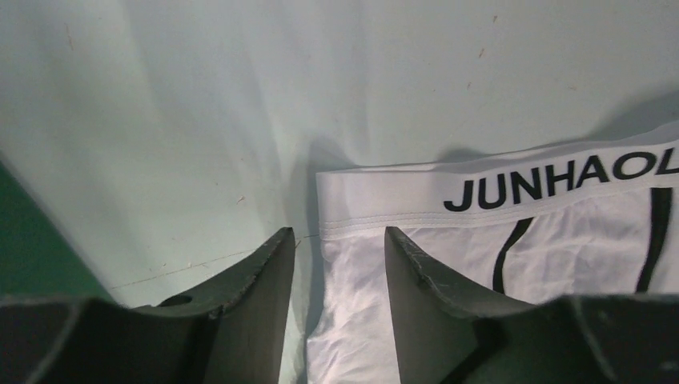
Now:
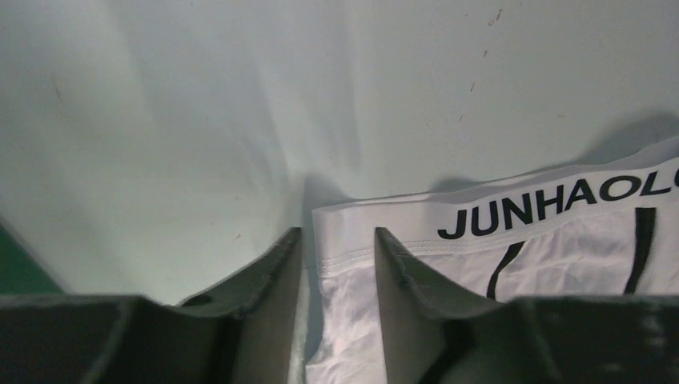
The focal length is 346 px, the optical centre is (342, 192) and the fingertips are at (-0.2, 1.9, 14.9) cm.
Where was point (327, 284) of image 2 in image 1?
[330, 247]
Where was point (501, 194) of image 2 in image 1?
[510, 166]
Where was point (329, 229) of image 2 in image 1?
[332, 193]
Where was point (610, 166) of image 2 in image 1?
[624, 142]
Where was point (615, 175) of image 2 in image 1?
[629, 151]
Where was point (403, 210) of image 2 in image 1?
[408, 180]
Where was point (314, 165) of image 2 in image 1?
[319, 127]
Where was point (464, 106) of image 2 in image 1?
[473, 73]
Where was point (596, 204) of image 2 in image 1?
[608, 182]
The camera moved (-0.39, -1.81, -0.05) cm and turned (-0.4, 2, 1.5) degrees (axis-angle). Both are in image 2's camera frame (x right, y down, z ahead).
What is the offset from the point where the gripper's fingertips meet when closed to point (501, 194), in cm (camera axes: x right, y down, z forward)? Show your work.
In image 1: (510, 166)
Lens distortion: small
Corrected for the turn = (510, 166) rotated by (0.4, -2, -1.5) degrees = (495, 160)
Shift in y = 160 - 194 = -34 px
Pixels from centre = 160 - 192 = -32 px
Depth = (focal length · move down - pixels from centre · move ahead) / shift = (346 · (-1.81) - (-32) · (-0.05)) / (-34) = (-626.26 - 1.6) / (-34) = -627.86 / (-34) = 18.5 cm
Right of the camera = (x - centre x) · depth / focal length = (501 - 342) · 18.5 / 346 = 8.5 cm
Down from the camera = (y - centre y) · depth / focal length = (194 - 192) · 18.5 / 346 = 0.1 cm
From the fingertips = (right, down, depth) - fingertips = (8.5, 0.1, 18.5) - (-0.2, 1.9, 14.9) = (8.7, -1.8, 3.6) cm
If I closed now, would that point be between the fingertips? no
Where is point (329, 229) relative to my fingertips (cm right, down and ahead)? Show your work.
In image 1: (332, 193)
Lens distortion: small
Corrected for the turn = (332, 193) rotated by (0.4, -2, -1.5) degrees = (320, 191)
Shift in y = 191 - 229 = -38 px
Pixels from centre = 191 - 192 = -1 px
Depth = (focal length · move down - pixels from centre · move ahead) / shift = (346 · (-1.81) - (-1) · (-0.05)) / (-38) = (-626.26 - 0.05) / (-38) = -626.31 / (-38) = 16.5 cm
Right of the camera = (x - centre x) · depth / focal length = (329 - 342) · 16.5 / 346 = -0.6 cm
Down from the camera = (y - centre y) · depth / focal length = (229 - 192) · 16.5 / 346 = 1.8 cm
From the fingertips = (right, down, depth) - fingertips = (-0.6, 1.8, 16.5) - (-0.2, 1.9, 14.9) = (-0.4, -0.1, 1.6) cm
If I closed now, would that point be between the fingertips? maybe
